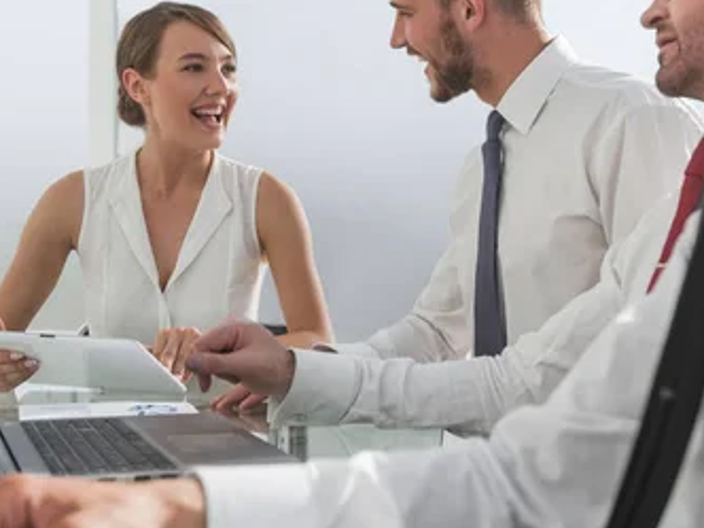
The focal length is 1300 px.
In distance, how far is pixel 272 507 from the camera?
3.50 feet

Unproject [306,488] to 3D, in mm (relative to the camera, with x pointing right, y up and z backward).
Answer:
(-38, -190, -1109)

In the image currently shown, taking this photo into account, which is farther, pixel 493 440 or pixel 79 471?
pixel 79 471

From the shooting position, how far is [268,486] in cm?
109

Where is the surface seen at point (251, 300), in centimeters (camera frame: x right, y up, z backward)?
(-27, -10, -349)

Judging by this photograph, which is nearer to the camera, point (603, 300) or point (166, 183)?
point (603, 300)

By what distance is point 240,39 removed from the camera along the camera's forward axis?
16.7 feet

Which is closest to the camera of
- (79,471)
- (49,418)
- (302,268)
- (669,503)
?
(669,503)

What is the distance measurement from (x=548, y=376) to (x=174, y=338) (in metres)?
0.78

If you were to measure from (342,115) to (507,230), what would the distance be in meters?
2.41

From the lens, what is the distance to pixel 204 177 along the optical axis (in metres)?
3.62

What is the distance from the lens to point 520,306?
282 cm

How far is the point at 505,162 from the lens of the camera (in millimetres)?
2904

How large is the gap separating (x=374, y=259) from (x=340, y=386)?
3.20 metres

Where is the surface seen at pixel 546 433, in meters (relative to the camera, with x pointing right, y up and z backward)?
(0.18, -0.15, -1.18)

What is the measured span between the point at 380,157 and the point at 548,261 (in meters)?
2.46

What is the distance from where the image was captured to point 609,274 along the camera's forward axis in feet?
7.28

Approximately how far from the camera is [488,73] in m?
3.08

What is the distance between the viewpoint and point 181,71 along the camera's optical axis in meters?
3.69

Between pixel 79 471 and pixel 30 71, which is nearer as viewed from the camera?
pixel 79 471

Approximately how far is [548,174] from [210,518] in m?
1.89

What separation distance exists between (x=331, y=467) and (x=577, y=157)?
1.72 m

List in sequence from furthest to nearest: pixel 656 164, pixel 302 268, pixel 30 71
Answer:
pixel 30 71 > pixel 302 268 > pixel 656 164
